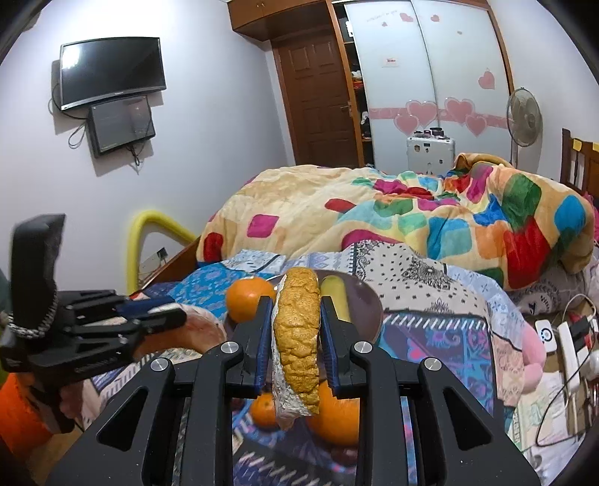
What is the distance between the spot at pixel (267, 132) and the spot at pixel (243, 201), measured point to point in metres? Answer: 1.94 m
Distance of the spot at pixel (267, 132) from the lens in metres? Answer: 2.35 m
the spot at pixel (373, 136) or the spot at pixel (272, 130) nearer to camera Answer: the spot at pixel (373, 136)
